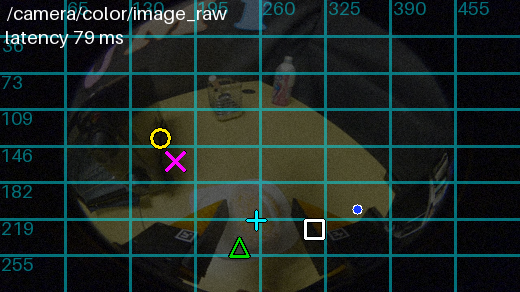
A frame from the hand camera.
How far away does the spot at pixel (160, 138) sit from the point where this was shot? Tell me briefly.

19.8 cm, roughly.

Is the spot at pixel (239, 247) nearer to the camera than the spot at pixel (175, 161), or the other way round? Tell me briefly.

It's the spot at pixel (239, 247).

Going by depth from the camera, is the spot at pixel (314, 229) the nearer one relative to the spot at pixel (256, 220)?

yes

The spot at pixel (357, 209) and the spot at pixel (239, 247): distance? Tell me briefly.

21.2 cm

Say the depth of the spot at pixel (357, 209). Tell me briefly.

17.7 cm, roughly.

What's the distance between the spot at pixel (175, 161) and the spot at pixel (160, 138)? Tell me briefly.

Roughly 6.1 cm.

